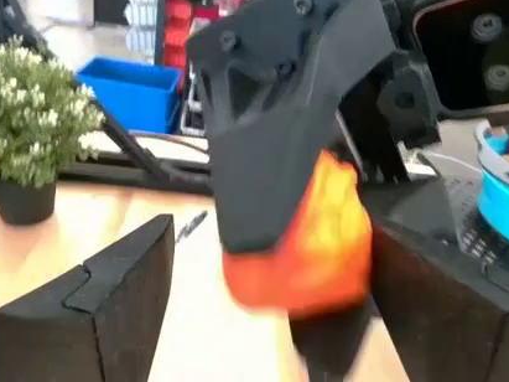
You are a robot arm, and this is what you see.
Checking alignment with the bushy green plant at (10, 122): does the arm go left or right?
left

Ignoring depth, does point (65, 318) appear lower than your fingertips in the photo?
yes

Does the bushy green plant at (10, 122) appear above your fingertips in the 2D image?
yes

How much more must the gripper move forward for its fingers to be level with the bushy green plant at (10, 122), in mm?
293

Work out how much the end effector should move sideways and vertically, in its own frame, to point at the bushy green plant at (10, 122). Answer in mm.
left by 229 / down by 49

